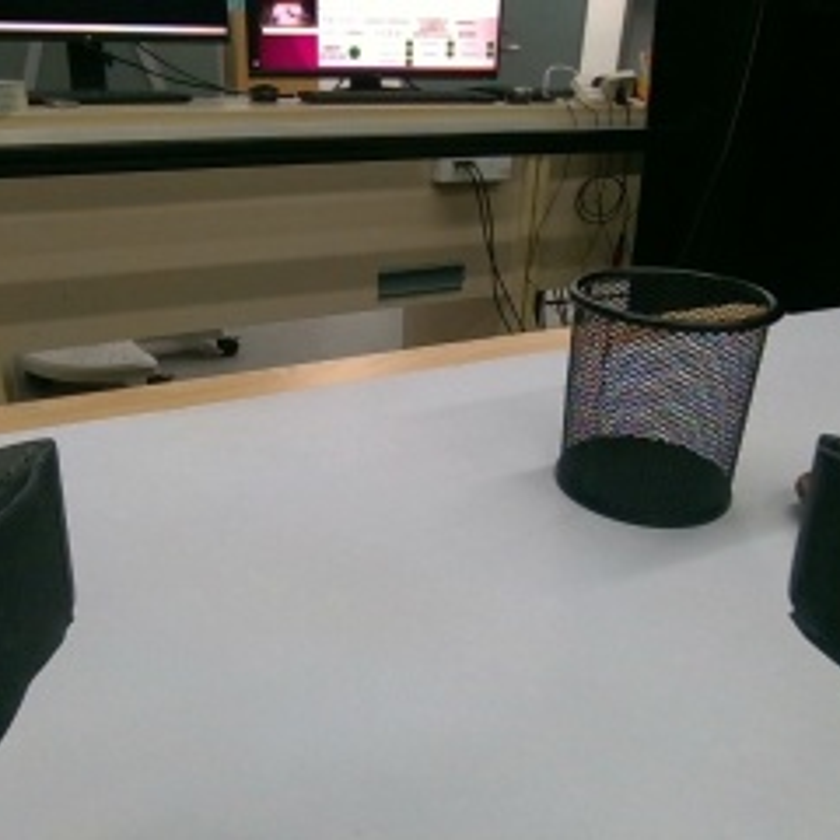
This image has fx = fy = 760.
### From the viewpoint of the camera, is the computer monitor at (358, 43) to the right or left of the cup?
left

### Assess: is the cup narrow enough for a finger spread of 13 centimeters?
yes

### Compared to the cup, is the computer monitor down or up on screen?
up

### Moving the cup so it sits at the computer monitor: farther from the camera, or closer to the camera?
farther

